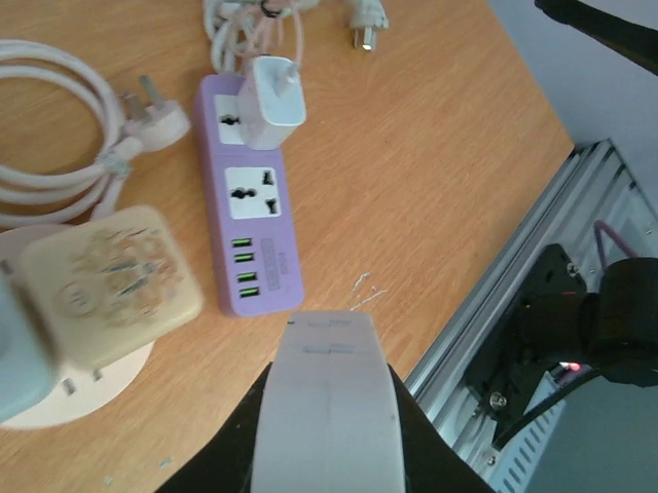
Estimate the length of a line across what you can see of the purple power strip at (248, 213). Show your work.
Physical size ≈ 15.7 cm
Edges: (228, 74), (263, 313)
Size in pixels = √((263 − 228)² + (313 − 74)²) = 242 px
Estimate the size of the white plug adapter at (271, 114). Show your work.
Physical size ≈ 5.4 cm
Edges: (263, 55), (277, 147)
Size in pixels = √((277 − 263)² + (147 − 55)²) = 93 px
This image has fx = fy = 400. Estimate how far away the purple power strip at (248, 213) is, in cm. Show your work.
Distance = focal length × physical size / size in pixels = 400 × 15.7 / 242 = 26.0 cm
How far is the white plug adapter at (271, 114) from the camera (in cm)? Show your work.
Distance = focal length × physical size / size in pixels = 400 × 5.4 / 93 = 23.2 cm
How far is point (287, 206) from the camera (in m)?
0.268
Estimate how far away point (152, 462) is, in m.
0.234
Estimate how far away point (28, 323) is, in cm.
15.1
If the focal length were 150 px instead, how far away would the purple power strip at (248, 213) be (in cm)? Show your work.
Distance = focal length × physical size / size in pixels = 150 × 15.7 / 242 = 9.7 cm
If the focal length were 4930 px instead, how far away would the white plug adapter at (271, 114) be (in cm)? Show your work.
Distance = focal length × physical size / size in pixels = 4930 × 5.4 / 93 = 286.3 cm
